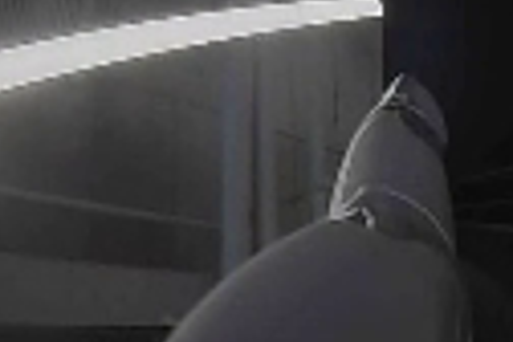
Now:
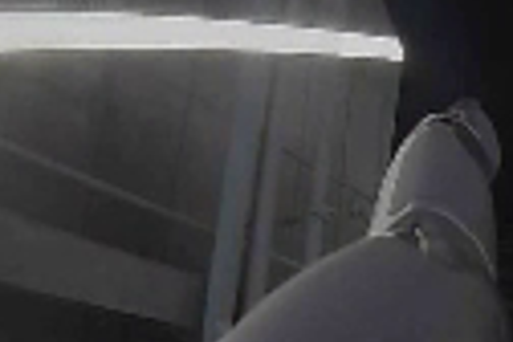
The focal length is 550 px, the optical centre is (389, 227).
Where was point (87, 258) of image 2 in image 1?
[98, 281]
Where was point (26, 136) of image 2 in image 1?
[20, 176]
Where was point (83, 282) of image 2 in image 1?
[98, 306]
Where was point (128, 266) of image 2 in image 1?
[139, 280]
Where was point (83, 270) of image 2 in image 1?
[96, 294]
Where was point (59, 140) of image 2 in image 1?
[53, 172]
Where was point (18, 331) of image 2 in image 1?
out of view
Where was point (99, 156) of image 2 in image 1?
[95, 179]
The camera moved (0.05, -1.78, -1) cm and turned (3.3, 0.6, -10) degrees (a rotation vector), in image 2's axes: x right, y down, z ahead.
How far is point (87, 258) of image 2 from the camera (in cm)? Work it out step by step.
Same point in image 1: (98, 281)
Lens distortion: too large to triangulate
Depth ≈ 203.0 cm
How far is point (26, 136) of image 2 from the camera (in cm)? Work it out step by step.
Same point in image 1: (20, 176)
Lens distortion: too large to triangulate
Depth ≈ 195.1 cm
